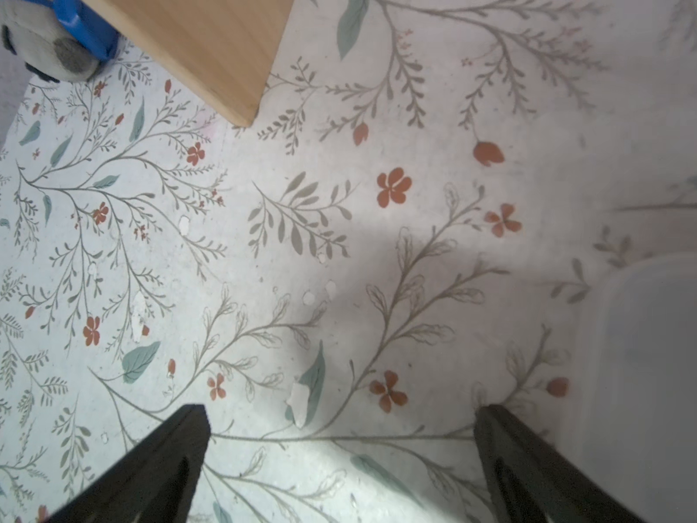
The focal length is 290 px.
Q: What is the depth value of point column 52, row 155? Round it.
A: 24 centimeters
Q: Has point column 29, row 288 got more than 9 centimeters of space between it and the camera? Write 1 for yes and 0 for no.
A: 1
Q: How far is point column 394, row 253 from me, looking through this camera? Round it.
A: 13 centimeters
Q: From the camera's point of view, which is nearer: point column 491, row 177 or point column 135, row 440?
A: point column 491, row 177
Q: Tell me whether point column 292, row 257 is closer to the camera than point column 642, row 205. Write 1 for yes and 0 for no.
A: 0
Q: Next, the distance between point column 135, row 440 and point column 394, row 253. Round it.
A: 17 centimeters
